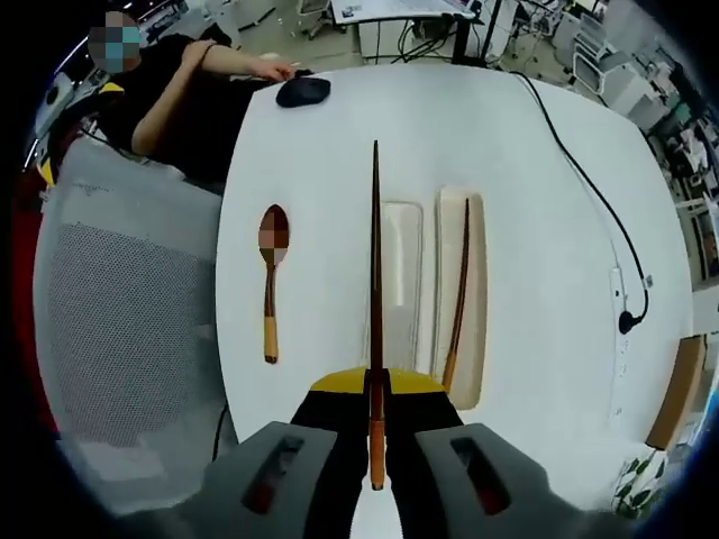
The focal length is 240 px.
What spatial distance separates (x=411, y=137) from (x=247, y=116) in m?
0.30

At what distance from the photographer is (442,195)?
0.849 ft

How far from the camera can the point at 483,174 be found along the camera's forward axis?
269 mm

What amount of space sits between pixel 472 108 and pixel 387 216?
0.811ft

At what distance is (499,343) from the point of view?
0.729 feet

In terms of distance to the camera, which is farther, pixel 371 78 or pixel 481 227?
pixel 371 78

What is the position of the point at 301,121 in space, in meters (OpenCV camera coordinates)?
(-0.108, -0.220, 0.313)

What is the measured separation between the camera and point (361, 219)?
26.6cm

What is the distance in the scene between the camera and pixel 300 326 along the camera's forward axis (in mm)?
245

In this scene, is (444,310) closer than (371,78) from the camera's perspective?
Yes

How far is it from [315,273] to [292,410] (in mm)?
164

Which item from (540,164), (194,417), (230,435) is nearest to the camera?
(194,417)

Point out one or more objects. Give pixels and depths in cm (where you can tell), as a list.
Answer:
- black cable [599,194]
- wooden spoon [270,281]: 25.2 cm
- black mouse [303,90]: 30.3 cm
- mesh chair [112,337]
- white table [539,225]: 24.7 cm
- plug [626,322]

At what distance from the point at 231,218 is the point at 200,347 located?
189 mm

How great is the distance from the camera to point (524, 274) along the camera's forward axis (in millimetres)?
236

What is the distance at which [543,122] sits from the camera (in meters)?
0.29

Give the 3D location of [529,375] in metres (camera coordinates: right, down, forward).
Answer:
(0.185, 0.131, 0.208)

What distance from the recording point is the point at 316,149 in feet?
0.97
